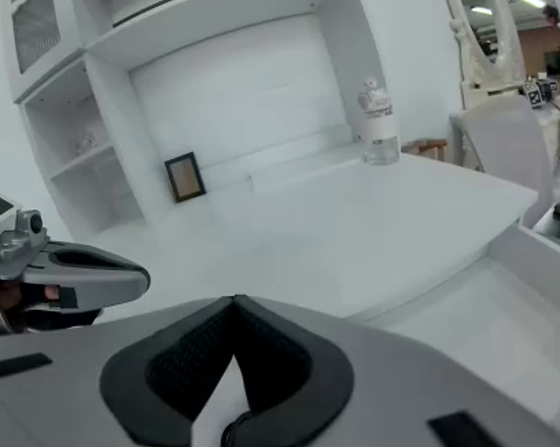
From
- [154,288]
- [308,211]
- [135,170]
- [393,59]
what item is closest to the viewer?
[154,288]

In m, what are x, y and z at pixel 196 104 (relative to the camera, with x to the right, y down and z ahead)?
(-0.267, -0.399, 0.582)

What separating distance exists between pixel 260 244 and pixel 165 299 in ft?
0.528

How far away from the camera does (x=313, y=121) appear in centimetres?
68.5

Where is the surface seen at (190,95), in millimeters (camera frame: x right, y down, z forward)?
(-287, -430, 563)

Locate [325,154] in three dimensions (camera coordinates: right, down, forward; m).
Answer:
(0.157, -0.225, 0.667)

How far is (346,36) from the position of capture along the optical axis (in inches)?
18.43

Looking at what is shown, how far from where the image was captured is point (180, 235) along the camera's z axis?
0.415 meters

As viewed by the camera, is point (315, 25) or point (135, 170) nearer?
point (135, 170)

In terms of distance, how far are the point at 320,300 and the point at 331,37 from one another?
2.492 feet

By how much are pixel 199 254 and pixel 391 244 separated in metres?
0.288

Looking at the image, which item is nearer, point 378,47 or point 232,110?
point 378,47

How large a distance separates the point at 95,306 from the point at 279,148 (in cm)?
67.4

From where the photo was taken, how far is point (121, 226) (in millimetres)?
553

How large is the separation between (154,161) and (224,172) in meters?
0.243

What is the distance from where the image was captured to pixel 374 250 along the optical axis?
256 mm

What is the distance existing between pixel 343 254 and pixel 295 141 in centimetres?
53.4

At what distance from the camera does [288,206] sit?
1.383 ft

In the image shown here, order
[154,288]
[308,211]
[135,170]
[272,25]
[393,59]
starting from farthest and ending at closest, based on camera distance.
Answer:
[393,59] > [272,25] > [135,170] > [308,211] > [154,288]

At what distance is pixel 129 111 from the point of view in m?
0.447

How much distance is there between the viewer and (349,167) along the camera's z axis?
531mm

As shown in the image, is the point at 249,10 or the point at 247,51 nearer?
the point at 249,10

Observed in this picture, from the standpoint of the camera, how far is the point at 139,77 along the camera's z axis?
1.608 ft
